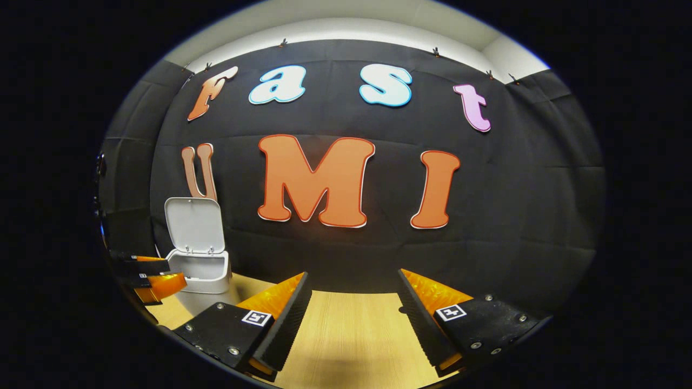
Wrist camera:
Q1. What's the z-distance of the spot at pixel column 377, row 246 from the camera in millimeters? No need to be exact.
A1. 577

Q2. How far apart are the spot at pixel column 433, row 196 and the spot at pixel column 270, row 254 in real space, point to point in millimeters? No need to be exact.
A2. 648

Q3. Depth to the spot at pixel column 368, row 318, please. (in millimeters) No need to be exact.
A3. 481

Q4. How much distance separates the camera from the spot at pixel column 315, row 102 in millimeters? No need to be exact.
A4. 489

